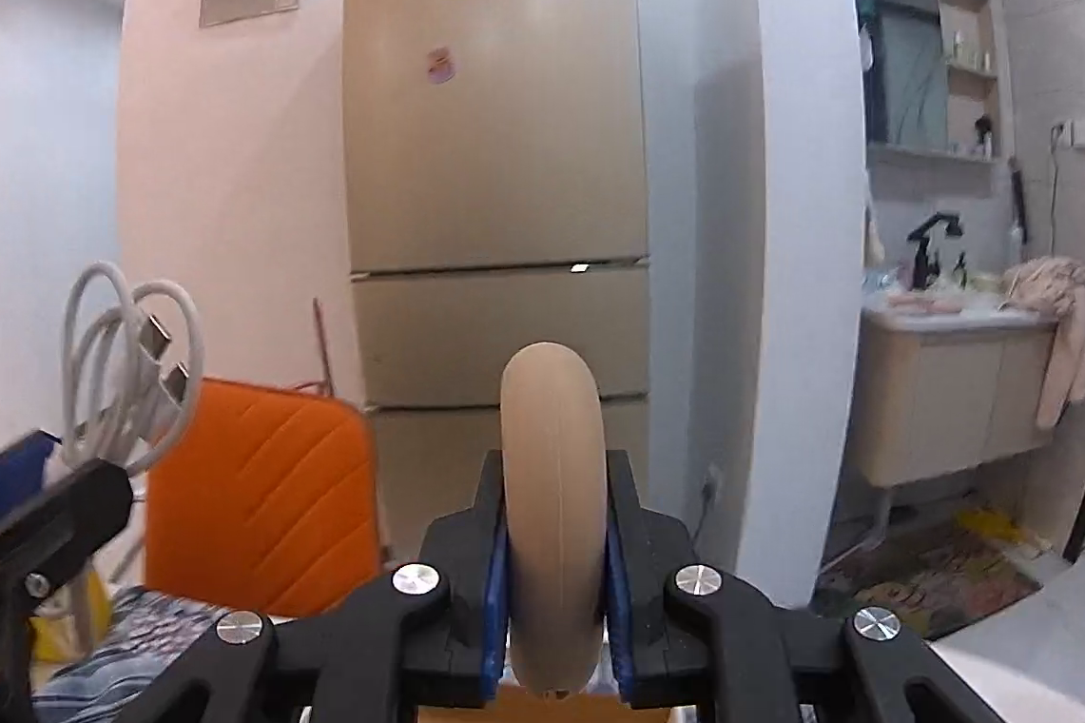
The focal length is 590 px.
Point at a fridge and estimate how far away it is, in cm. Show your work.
Position in the image: (495, 152)
Opposite edges: (347, 205), (646, 188)
Apparent size = sqrt((646 - 347)^2 + (205 - 188)^2) = 299 px
Physical size: about 51.1 cm
Depth = focal length * physical size / apparent size = 590 * 51.1 / 299 = 100.8 cm
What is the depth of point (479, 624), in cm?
7.2
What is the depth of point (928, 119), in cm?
144.2
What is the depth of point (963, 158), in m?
1.441
